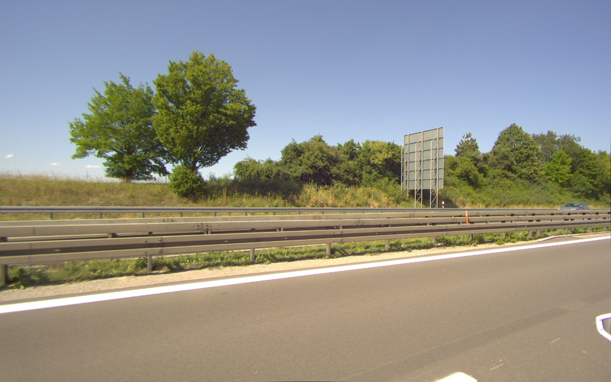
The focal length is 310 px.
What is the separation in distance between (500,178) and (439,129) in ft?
80.5

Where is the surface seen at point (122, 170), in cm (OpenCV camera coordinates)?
(-1490, -178, 2512)

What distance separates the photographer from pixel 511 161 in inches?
2134

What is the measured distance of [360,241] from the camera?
8.93 m

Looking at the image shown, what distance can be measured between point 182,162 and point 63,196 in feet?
23.2

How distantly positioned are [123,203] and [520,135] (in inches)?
2395

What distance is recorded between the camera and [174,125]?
23.1 meters

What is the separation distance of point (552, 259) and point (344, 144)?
29.9 m

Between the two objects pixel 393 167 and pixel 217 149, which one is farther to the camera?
pixel 393 167

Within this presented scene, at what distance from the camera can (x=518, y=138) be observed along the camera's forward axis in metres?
54.8

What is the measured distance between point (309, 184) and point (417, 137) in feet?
46.3

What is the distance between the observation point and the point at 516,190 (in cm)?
4783

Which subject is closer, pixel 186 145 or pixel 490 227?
pixel 490 227

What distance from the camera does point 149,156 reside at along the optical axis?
24.5m

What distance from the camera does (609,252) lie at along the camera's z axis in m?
8.82

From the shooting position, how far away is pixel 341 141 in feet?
123

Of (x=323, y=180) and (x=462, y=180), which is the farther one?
(x=462, y=180)

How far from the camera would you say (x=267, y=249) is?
814 cm

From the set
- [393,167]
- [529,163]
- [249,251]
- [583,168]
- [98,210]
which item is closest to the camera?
[249,251]

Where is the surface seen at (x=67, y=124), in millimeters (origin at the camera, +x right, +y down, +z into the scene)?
(-18757, -5158, 24475)

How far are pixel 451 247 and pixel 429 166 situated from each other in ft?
82.1

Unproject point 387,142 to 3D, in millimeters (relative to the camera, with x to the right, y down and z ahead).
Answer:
(9637, -5956, 37973)

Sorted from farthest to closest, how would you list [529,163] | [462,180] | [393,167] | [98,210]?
[529,163] → [462,180] → [393,167] → [98,210]
